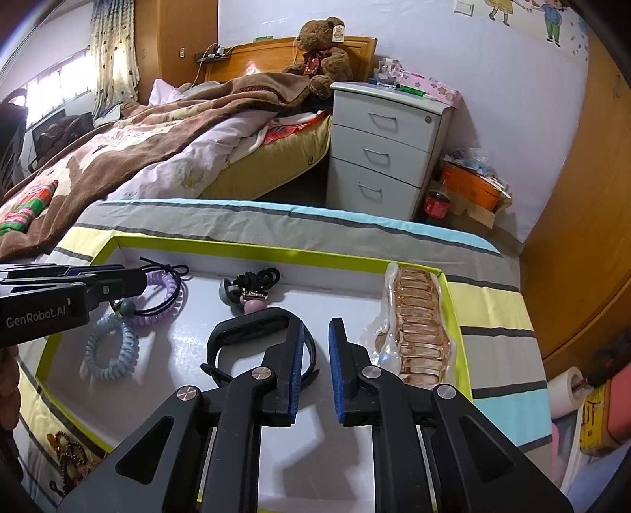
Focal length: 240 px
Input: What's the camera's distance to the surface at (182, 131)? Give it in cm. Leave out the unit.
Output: 62.9
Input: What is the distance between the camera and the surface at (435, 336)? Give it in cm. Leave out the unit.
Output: 10.4
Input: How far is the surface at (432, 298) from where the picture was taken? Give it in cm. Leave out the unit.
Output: 12.2
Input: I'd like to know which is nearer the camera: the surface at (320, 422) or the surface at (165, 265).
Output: surface at (320, 422)
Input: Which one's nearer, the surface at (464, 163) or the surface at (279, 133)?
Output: surface at (279, 133)
